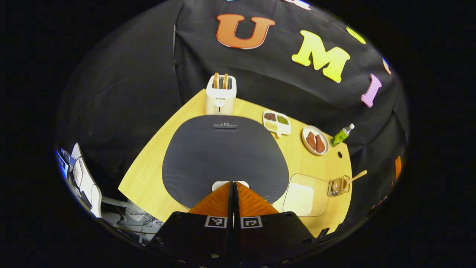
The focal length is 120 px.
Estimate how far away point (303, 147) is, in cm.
49.1
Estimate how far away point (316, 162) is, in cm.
44.4
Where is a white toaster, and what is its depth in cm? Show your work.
Position in the image: (220, 95)
Opposite edges: (205, 93), (236, 94)
Apparent span = √((236 - 205)² + (94 - 93)²) = 31 px
Actual span ≈ 10.9 cm
Depth = focal length · actual span / apparent span = 120 · 10.9 / 31 = 42.2 cm
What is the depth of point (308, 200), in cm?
32.0
